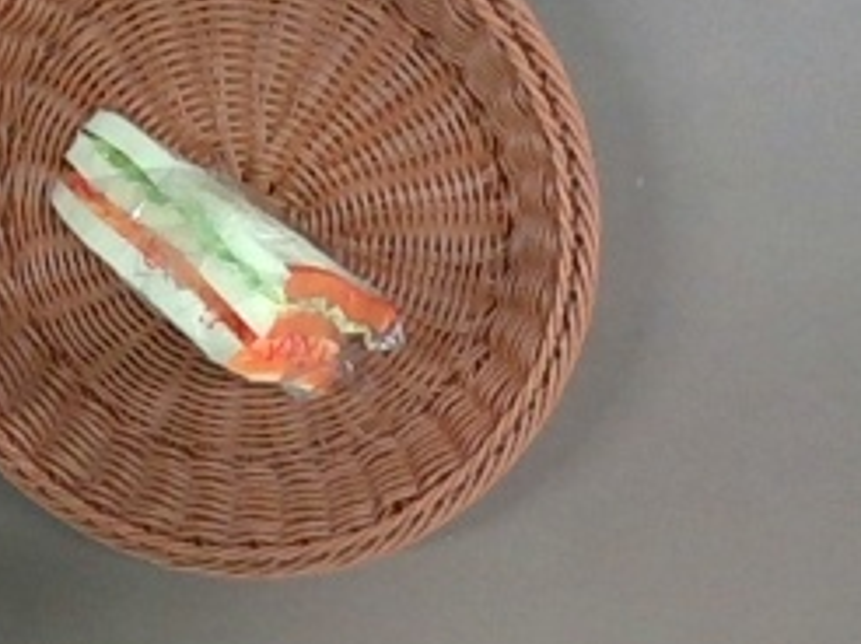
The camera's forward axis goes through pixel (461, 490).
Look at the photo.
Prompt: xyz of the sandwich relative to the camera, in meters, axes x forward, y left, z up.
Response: (0.491, 0.089, 0.083)

